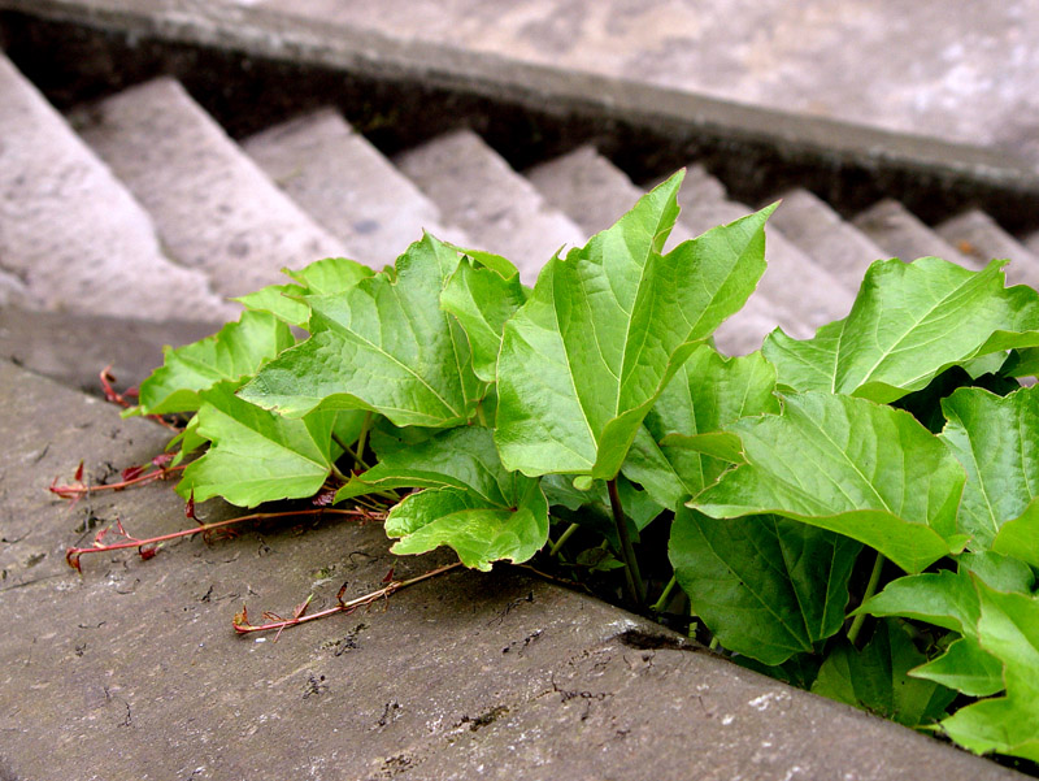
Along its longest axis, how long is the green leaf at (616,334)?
13.8cm
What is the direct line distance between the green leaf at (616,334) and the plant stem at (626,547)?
8.5cm
